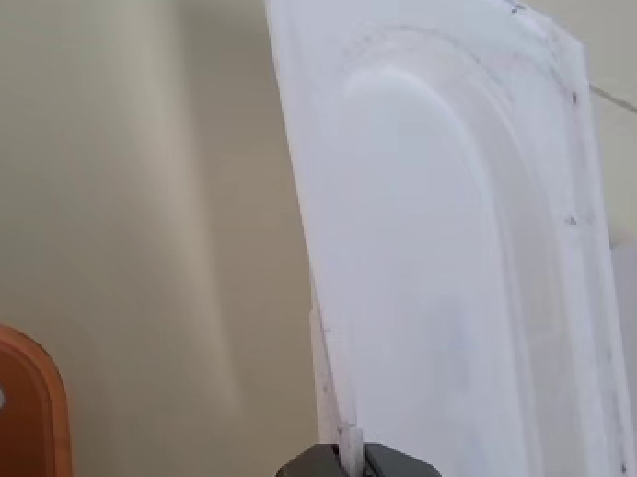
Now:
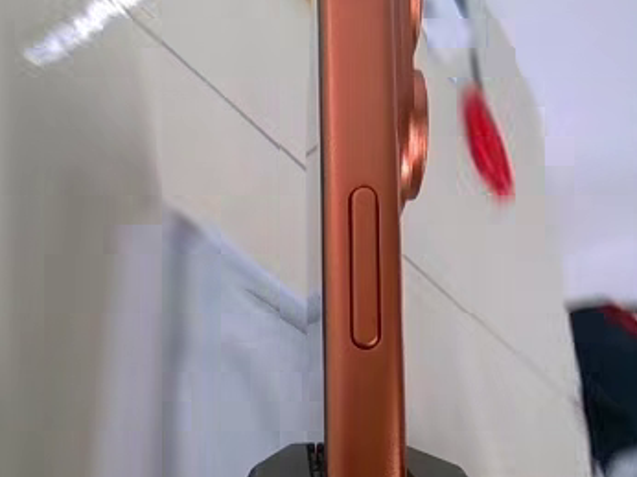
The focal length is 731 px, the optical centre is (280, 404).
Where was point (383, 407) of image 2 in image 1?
moved
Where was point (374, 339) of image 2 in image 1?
moved
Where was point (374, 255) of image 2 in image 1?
moved
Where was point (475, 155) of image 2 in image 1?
out of view
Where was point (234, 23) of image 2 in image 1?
[541, 0]
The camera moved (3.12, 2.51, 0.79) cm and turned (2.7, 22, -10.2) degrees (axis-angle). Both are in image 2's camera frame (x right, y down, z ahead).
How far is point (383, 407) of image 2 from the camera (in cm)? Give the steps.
Same point in image 1: it moved, so can't triangulate
Depth ≈ 7.8 cm
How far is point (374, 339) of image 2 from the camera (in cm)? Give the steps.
Same point in image 1: it moved, so can't triangulate
Depth ≈ 7.9 cm
